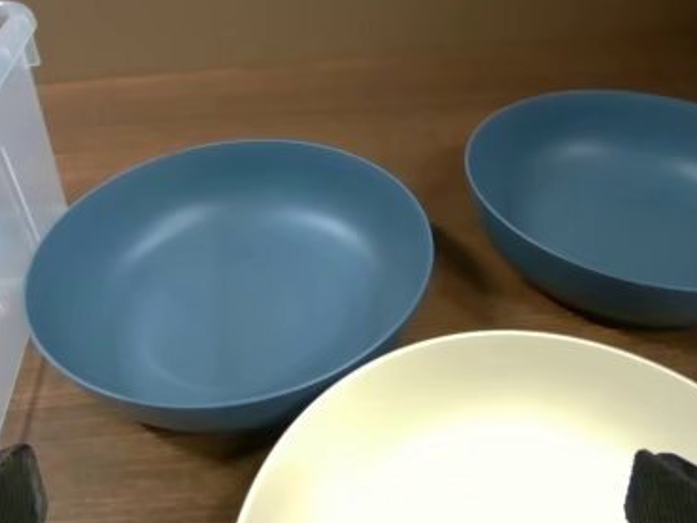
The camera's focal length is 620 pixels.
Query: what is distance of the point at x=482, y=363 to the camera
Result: 10 inches
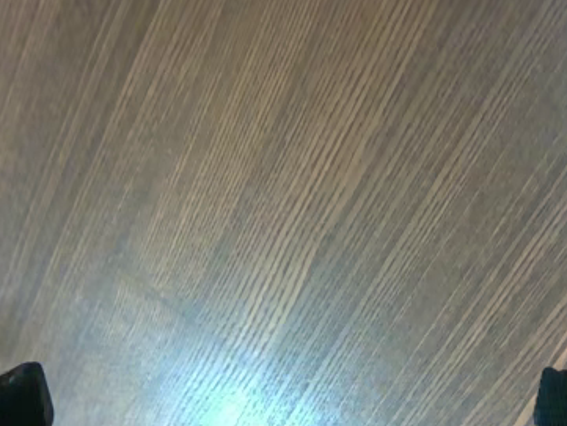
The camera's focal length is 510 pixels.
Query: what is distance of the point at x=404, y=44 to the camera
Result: 9 inches
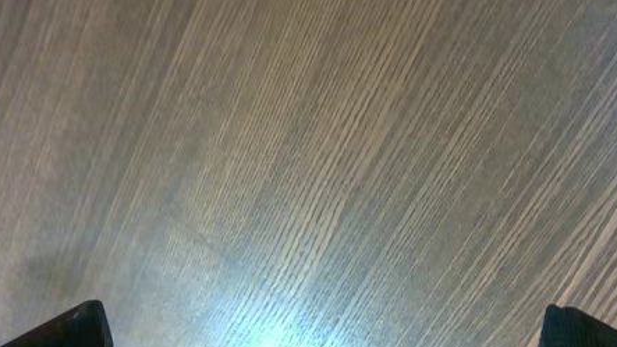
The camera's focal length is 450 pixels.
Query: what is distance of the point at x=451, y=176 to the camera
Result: 9 inches
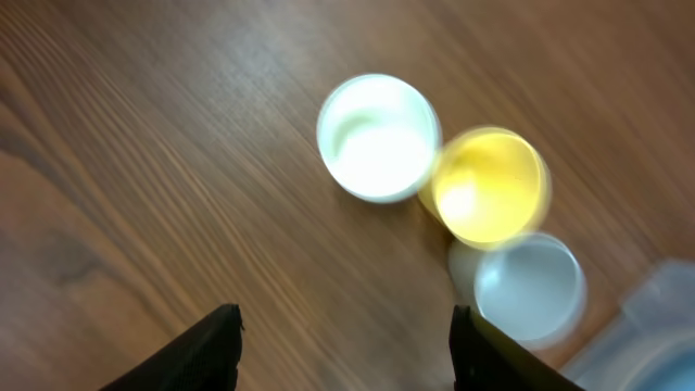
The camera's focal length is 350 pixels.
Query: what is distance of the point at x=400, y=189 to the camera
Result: 9 inches
